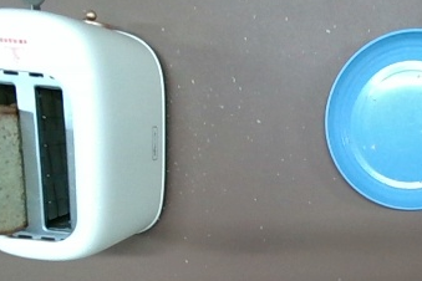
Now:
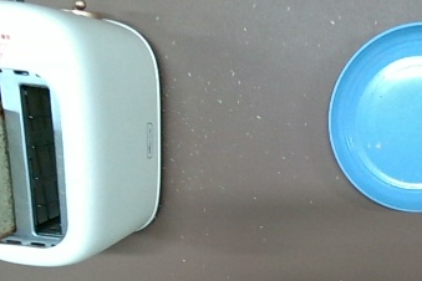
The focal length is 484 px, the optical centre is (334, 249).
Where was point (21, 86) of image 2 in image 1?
[36, 88]
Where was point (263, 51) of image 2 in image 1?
[262, 59]
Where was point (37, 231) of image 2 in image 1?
[48, 226]
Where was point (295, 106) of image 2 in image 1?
[293, 110]
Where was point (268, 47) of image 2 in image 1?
[267, 55]
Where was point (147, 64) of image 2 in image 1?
[153, 71]
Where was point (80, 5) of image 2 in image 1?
[91, 16]
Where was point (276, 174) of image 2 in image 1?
[276, 176]
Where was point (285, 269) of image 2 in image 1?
[285, 268]
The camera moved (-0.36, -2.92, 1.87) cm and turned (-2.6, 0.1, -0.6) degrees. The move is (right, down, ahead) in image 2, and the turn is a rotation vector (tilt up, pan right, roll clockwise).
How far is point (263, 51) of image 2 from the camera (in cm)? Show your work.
Same point in image 1: (262, 59)
Lens distortion: small
Corrected for the turn = (262, 59) rotated by (2.6, -0.1, 0.6) degrees = (262, 32)
Parallax in y = 32 - 51 = -19 px
Pixels from centre = 32 - 249 = -217 px
Depth = (focal length * move down - pixels from centre * move ahead) / parallax = (484 * (-2.92) - (-217) * 1.87) / (-19) = (-1413.28 - (-405.79)) / (-19) = -1007.49 / (-19) = 53.0 cm
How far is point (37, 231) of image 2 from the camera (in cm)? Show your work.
Same point in image 1: (48, 226)
Lens distortion: small
Corrected for the turn = (48, 226) rotated by (2.6, -0.1, 0.6) degrees = (46, 201)
Parallax in y = 201 - 231 = -30 px
Pixels from centre = 201 - 249 = -48 px
Depth = (focal length * move down - pixels from centre * move ahead) / parallax = (484 * (-2.92) - (-48) * 1.87) / (-30) = (-1413.28 - (-89.76)) / (-30) = -1323.52 / (-30) = 44.1 cm
